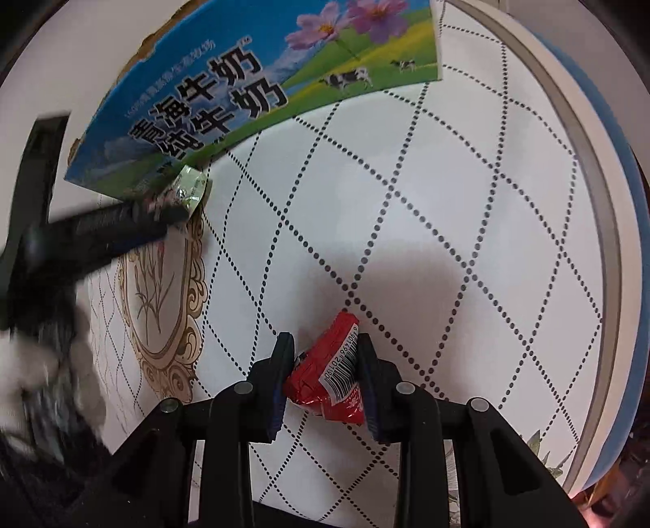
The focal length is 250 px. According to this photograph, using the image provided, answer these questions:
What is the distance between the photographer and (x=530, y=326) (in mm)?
113

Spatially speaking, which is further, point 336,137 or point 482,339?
point 336,137

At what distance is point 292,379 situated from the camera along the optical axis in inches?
3.74

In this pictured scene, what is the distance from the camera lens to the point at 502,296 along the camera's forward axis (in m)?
0.123

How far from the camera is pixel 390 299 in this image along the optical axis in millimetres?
151

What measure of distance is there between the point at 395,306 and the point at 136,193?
30.7cm

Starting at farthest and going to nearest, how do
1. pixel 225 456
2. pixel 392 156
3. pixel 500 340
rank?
pixel 392 156 > pixel 500 340 > pixel 225 456

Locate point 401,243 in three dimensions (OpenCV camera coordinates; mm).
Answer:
(50, -19, 150)

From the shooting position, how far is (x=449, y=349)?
5.29 inches

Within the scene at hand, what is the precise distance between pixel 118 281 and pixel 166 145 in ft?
0.889

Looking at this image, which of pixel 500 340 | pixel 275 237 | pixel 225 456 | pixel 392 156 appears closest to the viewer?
pixel 225 456

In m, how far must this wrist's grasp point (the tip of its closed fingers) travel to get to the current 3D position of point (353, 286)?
0.047

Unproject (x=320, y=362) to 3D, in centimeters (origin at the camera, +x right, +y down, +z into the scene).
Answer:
(0.0, 3.6, 9.7)

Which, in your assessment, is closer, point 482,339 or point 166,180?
point 482,339

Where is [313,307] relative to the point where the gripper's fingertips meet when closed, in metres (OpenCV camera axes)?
(-0.007, -0.014, 0.042)

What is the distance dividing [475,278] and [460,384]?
2.62 inches

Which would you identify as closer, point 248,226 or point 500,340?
point 500,340

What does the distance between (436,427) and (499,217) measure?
0.434 feet

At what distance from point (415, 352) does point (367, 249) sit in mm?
72

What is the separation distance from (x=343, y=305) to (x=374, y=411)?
96mm

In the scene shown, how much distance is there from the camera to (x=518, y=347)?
0.115 metres

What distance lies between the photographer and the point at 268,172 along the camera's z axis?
19.4cm

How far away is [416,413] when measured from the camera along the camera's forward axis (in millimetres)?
61

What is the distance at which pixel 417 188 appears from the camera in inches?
5.78

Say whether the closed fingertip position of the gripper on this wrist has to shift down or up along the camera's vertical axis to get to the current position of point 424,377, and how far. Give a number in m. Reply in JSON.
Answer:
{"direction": "down", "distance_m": 0.028}

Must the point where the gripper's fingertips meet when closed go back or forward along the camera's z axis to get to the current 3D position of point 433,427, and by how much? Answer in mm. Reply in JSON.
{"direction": "back", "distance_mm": 75}

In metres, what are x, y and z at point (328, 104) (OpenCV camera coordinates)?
(0.006, -0.141, 0.175)
